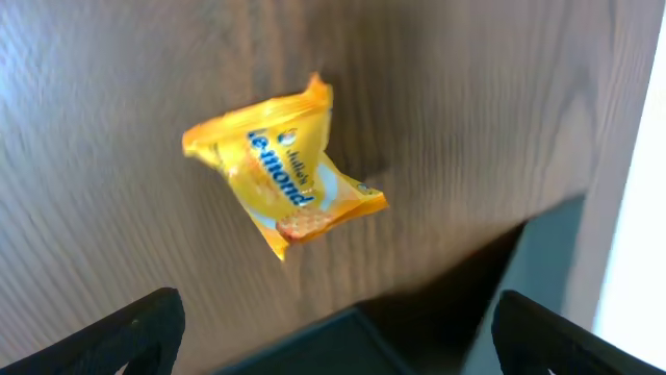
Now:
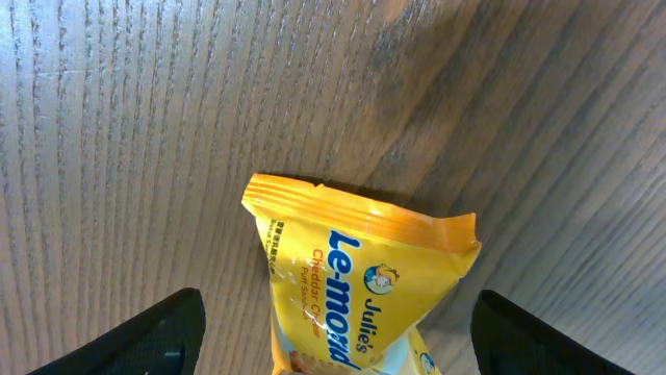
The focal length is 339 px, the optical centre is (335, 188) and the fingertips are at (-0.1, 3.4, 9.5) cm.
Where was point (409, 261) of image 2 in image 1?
[298, 119]
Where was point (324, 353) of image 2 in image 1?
[290, 206]
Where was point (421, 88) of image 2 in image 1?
[245, 22]
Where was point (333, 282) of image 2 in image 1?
[264, 154]
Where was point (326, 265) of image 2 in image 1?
[254, 148]
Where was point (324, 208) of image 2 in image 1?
[235, 124]
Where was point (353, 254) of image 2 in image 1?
[265, 134]
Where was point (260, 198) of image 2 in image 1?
[194, 140]
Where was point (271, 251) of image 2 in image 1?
[219, 162]
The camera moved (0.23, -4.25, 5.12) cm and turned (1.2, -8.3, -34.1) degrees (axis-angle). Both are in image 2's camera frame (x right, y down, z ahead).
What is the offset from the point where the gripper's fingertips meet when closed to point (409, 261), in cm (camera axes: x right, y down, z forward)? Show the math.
In image 1: (298, 119)
Lens distortion: small
Corrected for the turn = (298, 119) rotated by (-1.2, 8.3, 34.1) degrees = (387, 131)
Disparity in y = 131 - 261 = -130 px
Pixels from centre = 131 - 188 = -57 px
Depth = (focal length * move down - pixels from centre * move ahead) / disparity = (339 * (-4.25) - (-57) * 5.12) / (-130) = (-1440.75 - (-291.84)) / (-130) = -1148.91 / (-130) = 8.8 cm
Right of the camera = (x - centre x) * depth / focal length = (409 - 335) * 8.8 / 339 = 1.9 cm
Down from the camera = (y - centre y) * depth / focal length = (261 - 188) * 8.8 / 339 = 1.9 cm
From the fingertips = (right, down, depth) - fingertips = (1.9, 1.9, 8.8) - (-0.1, 3.4, 9.5) = (2.0, -1.5, -0.7) cm
Is that point where the fingertips would close? maybe
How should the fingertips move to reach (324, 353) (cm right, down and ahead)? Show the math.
In image 1: (290, 206)
Lens distortion: small
Corrected for the turn = (290, 206) rotated by (-1.2, 8.3, 34.1) degrees = (332, 199)
Disparity in y = 199 - 353 = -154 px
Pixels from centre = 199 - 188 = 11 px
Depth = (focal length * move down - pixels from centre * move ahead) / disparity = (339 * (-4.25) - 11 * 5.12) / (-154) = (-1440.75 - 56.32) / (-154) = -1497.07 / (-154) = 9.7 cm
Right of the camera = (x - centre x) * depth / focal length = (324 - 335) * 9.7 / 339 = -0.3 cm
Down from the camera = (y - centre y) * depth / focal length = (353 - 188) * 9.7 / 339 = 4.7 cm
From the fingertips = (right, down, depth) - fingertips = (-0.3, 4.7, 9.7) - (-0.1, 3.4, 9.5) = (-0.2, 1.3, 0.2) cm
Is that point where the fingertips would close? maybe
